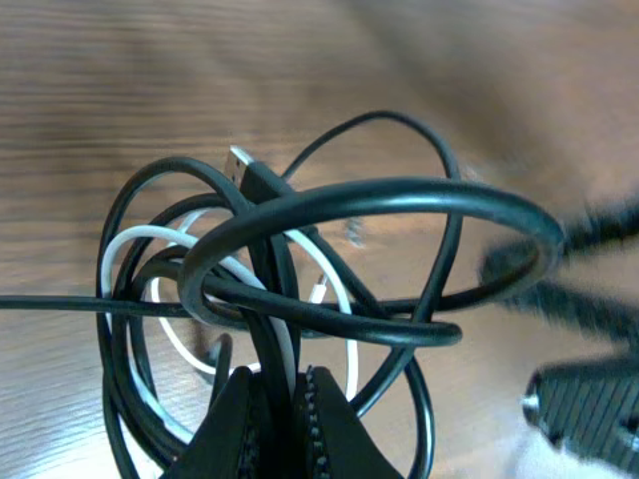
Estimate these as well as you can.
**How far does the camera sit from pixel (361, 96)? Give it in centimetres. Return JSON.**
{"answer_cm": 33.2}

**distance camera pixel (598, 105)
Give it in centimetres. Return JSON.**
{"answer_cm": 49.0}

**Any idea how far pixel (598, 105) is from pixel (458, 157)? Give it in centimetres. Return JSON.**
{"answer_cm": 23.0}

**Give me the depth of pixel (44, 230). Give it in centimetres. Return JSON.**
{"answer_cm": 21.7}

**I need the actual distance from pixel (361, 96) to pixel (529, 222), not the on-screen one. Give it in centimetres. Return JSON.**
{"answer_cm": 27.6}

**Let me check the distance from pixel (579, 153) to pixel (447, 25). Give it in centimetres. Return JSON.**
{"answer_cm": 19.7}

